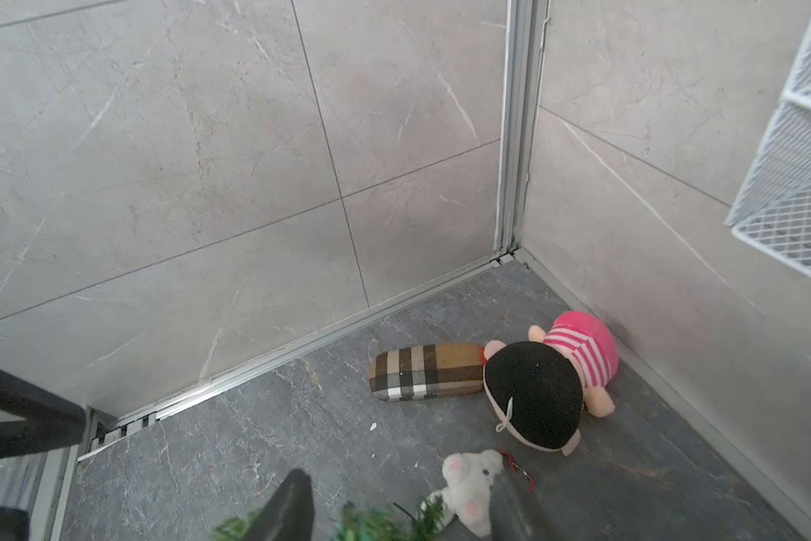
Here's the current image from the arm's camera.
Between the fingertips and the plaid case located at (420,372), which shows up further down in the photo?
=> the fingertips
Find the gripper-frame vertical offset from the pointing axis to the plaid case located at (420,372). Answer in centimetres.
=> down by 23.9
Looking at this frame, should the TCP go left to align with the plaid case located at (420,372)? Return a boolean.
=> false
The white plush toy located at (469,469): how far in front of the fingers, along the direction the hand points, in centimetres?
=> 21.2
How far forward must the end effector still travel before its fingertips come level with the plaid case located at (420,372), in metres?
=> 0.316
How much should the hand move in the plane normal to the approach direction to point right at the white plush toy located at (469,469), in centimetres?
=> right by 6.5, down by 27.2
